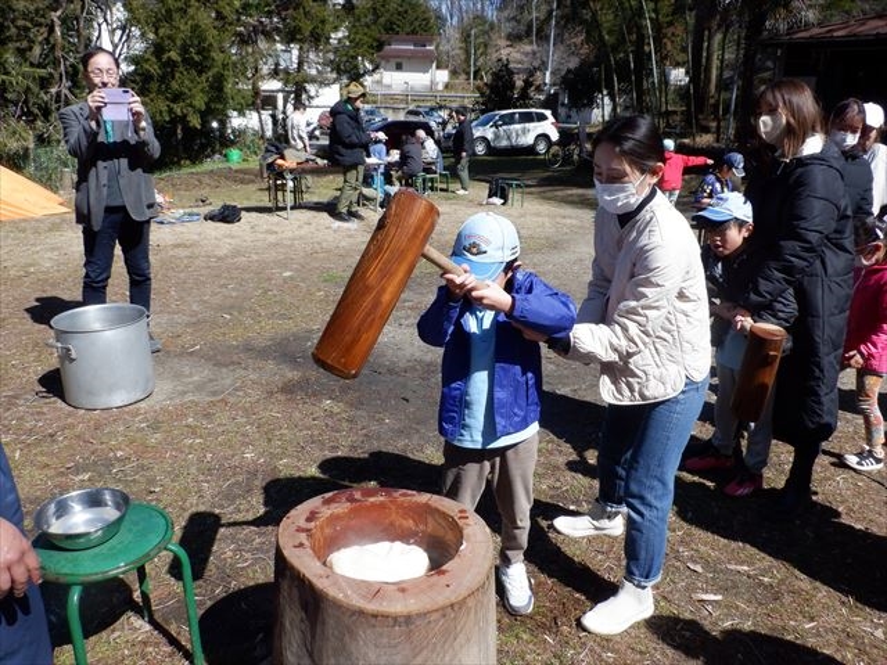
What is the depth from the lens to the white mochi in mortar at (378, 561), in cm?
207.0
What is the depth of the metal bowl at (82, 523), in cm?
235.9
